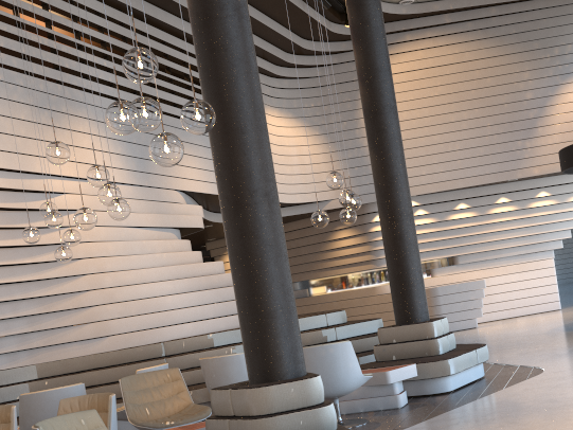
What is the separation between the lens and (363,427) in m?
7.88

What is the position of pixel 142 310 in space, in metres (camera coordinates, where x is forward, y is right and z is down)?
(10.94, -1.68, 1.12)

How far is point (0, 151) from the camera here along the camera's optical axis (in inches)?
372

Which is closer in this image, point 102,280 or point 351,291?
point 102,280

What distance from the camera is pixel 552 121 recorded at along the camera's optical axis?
1775cm

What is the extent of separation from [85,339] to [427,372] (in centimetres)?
390

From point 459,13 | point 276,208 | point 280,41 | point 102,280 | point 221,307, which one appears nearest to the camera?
point 276,208

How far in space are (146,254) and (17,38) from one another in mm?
2840

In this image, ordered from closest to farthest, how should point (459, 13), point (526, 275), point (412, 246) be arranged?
1. point (412, 246)
2. point (459, 13)
3. point (526, 275)

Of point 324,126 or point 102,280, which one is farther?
point 324,126

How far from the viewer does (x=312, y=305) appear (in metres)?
20.1

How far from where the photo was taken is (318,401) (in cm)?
564

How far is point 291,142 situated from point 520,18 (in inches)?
192

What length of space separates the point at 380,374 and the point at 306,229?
36.2ft

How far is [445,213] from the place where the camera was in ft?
60.8

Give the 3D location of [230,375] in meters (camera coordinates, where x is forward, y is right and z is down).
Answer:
(8.69, -0.53, 1.50)

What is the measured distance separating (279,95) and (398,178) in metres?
8.10

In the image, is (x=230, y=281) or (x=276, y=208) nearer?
(x=276, y=208)

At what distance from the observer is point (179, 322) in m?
11.2

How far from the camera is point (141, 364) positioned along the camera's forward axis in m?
10.5

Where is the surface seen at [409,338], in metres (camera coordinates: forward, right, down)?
(9.77, 1.30, 1.30)

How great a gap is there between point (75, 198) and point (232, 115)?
5.16m

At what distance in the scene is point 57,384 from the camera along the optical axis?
10245mm
